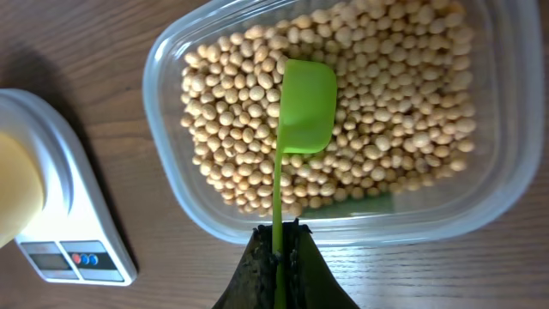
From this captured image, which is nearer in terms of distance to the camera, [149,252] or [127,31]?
[127,31]

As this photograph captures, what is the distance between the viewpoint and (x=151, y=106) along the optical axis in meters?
0.140

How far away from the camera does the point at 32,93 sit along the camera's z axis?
0.907 feet

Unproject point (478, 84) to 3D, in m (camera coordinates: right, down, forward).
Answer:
(0.082, -0.027, 0.109)

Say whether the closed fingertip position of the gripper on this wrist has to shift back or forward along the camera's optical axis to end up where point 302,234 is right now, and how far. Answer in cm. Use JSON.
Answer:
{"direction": "back", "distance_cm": 1.7}

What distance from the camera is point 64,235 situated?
0.947 feet

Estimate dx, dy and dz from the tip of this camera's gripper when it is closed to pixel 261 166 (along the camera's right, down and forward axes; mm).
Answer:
(-5, -28, 47)

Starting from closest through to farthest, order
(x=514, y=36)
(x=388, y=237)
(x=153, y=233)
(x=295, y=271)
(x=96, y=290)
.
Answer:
1. (x=295, y=271)
2. (x=514, y=36)
3. (x=388, y=237)
4. (x=153, y=233)
5. (x=96, y=290)

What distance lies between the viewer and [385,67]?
0.418 feet

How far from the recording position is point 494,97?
4.03 inches

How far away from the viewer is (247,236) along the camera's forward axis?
0.146 metres

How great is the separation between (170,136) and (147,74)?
0.108 feet

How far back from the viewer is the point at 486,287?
18.3 cm

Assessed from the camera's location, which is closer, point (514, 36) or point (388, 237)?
point (514, 36)

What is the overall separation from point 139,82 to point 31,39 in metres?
0.126

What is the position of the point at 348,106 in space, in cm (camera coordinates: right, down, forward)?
(3.7, -2.2, 13.3)

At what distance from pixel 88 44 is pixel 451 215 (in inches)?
11.27

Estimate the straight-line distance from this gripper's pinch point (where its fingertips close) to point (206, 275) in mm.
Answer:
202

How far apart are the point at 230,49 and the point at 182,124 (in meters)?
0.047

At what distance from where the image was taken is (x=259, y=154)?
0.142 meters

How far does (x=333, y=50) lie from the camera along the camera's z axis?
0.130 metres

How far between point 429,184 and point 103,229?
28.1 cm

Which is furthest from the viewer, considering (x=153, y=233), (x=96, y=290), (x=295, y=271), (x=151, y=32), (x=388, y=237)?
(x=96, y=290)

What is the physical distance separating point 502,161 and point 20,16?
372mm

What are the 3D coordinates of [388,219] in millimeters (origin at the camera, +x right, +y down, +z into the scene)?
(52, 30, 124)

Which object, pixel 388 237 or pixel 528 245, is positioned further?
pixel 528 245

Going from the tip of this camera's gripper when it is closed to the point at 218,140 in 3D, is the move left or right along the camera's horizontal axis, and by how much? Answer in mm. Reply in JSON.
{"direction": "left", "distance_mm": 28}
